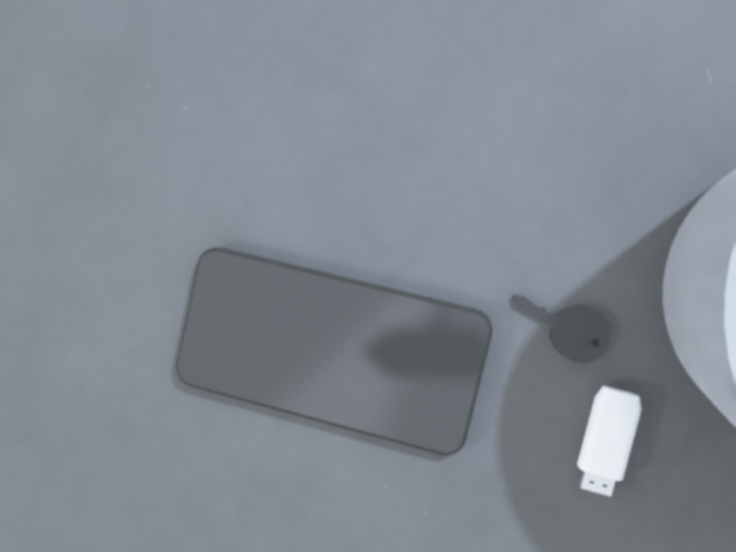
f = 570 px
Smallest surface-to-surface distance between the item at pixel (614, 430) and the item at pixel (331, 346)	2.1in
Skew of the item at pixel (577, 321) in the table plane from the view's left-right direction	30 deg
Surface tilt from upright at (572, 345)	90 deg
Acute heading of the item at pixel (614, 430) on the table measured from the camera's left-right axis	77 deg
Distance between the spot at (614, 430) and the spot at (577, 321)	2.1in
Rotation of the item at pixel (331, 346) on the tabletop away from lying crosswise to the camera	13 deg
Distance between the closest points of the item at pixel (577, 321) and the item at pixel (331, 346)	0.5in
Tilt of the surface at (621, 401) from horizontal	8 deg
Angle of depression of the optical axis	83 deg
